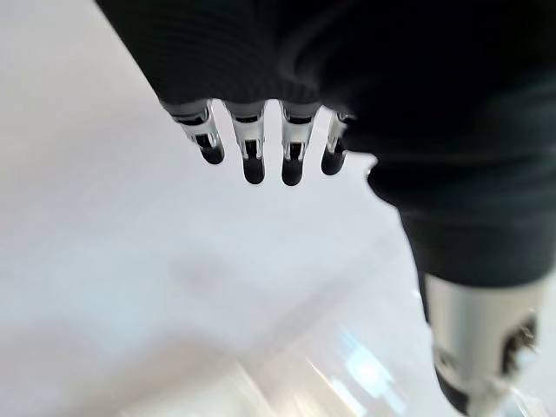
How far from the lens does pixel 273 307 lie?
0.564 m

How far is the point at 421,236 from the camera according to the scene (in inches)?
2.82

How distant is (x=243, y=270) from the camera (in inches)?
22.28

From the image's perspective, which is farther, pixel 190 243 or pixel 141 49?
pixel 190 243

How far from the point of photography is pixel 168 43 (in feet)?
0.206

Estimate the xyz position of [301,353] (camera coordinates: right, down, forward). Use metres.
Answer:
(0.034, 0.262, 0.553)

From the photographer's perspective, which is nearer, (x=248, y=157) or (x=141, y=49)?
(x=141, y=49)

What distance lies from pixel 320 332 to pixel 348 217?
26.7 centimetres

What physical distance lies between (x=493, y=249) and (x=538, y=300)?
0.184 feet

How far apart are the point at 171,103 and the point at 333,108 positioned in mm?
59

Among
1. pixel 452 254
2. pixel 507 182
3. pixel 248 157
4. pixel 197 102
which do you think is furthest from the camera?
pixel 248 157

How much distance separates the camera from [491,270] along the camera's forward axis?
3.41 inches

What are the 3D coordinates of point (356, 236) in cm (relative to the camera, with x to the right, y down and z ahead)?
(17.1, 3.0, 64.3)

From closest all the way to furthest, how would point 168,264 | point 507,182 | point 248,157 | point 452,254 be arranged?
1. point 507,182
2. point 452,254
3. point 248,157
4. point 168,264

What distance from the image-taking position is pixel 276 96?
0.278 ft

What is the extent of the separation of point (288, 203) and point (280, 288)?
18.9 centimetres

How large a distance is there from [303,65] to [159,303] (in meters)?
0.544

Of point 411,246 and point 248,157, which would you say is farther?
point 248,157

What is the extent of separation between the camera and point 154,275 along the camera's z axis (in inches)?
20.50

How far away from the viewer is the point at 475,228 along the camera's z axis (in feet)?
0.211

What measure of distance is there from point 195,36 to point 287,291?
1.803ft

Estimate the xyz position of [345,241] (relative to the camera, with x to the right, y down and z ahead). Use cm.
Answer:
(14.3, 4.0, 63.3)

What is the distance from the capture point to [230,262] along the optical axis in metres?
0.563
